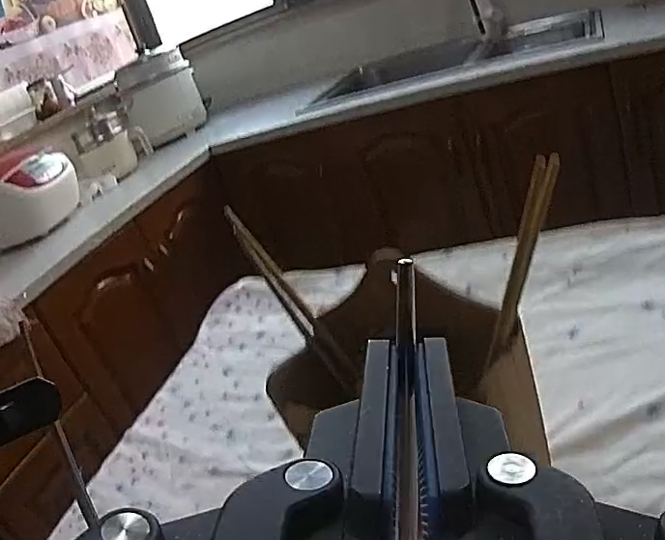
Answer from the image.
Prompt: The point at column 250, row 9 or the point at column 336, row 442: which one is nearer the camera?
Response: the point at column 336, row 442

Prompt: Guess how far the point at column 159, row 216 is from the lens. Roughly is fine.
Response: 1.5 meters

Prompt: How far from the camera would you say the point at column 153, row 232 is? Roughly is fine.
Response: 1.4 meters

